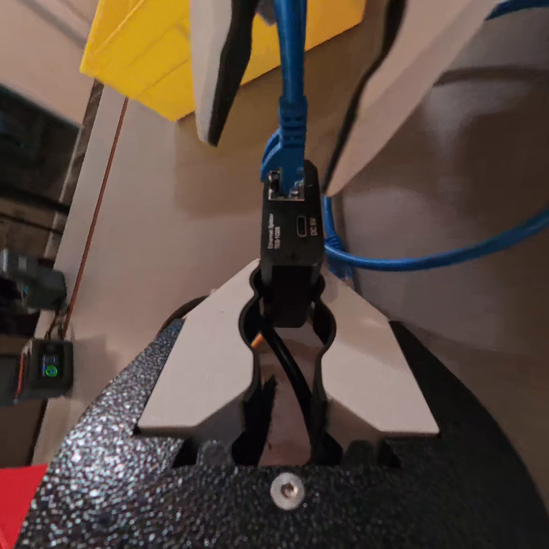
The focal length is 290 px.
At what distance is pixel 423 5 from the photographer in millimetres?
66

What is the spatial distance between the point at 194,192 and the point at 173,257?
0.075 metres

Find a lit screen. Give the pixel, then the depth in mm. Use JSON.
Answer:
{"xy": [47, 372], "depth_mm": 392}

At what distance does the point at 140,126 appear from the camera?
1.574ft

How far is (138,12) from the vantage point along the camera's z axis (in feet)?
0.808

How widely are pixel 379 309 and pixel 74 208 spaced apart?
0.668 meters

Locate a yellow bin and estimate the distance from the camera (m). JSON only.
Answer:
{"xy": [143, 40], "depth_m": 0.273}

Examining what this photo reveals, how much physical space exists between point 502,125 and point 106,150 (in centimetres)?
61.1

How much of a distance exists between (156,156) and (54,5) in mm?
4617

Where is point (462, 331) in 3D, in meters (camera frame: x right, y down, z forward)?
(0.091, 0.028, 0.132)

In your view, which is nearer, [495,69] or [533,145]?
[533,145]

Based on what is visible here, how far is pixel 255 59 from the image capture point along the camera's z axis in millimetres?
274

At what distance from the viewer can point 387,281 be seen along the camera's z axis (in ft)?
0.531

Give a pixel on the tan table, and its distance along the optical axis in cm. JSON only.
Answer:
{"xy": [165, 180], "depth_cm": 37.7}

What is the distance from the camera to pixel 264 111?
0.914 feet

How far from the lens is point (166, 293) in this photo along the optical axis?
31.0cm

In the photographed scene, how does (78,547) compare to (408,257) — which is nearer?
(78,547)

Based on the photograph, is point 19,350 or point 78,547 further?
point 19,350

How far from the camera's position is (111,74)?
322 mm

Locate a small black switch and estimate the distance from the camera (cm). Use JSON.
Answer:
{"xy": [290, 225], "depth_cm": 9.9}

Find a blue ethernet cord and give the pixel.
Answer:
(290, 63)

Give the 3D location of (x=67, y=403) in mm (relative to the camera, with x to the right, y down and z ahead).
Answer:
(-292, 185, 404)
